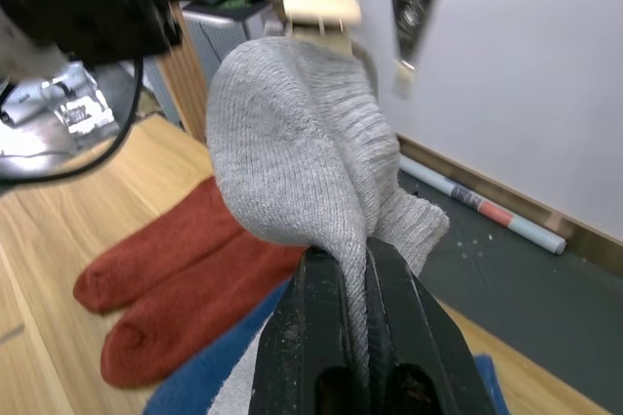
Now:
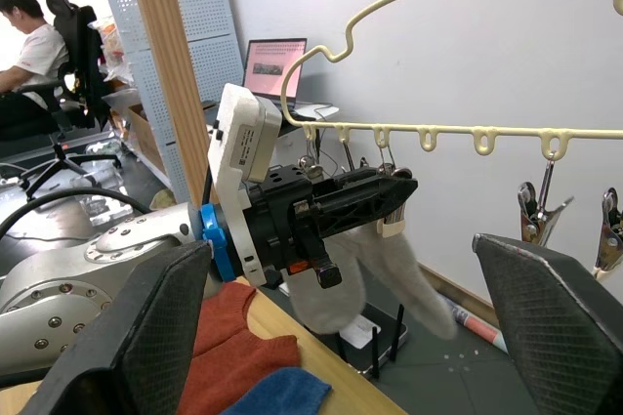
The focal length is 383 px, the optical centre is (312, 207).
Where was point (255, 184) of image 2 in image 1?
out of view
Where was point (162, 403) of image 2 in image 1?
on the gripper
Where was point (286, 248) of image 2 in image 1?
moved
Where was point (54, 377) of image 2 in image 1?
on the gripper
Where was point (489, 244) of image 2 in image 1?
on the gripper
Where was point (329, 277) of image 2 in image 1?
moved
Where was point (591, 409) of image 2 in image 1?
on the gripper
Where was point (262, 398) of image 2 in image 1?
hidden
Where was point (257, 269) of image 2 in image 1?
moved
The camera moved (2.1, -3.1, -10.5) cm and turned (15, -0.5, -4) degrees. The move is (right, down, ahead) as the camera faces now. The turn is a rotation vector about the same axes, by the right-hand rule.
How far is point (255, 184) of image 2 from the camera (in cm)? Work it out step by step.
Same point in image 1: out of view, so can't triangulate
Depth ≈ 23.1 cm
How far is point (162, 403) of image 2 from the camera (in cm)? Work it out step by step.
Same point in image 1: it moves with the camera, so can't triangulate
Depth ≈ 7.0 cm
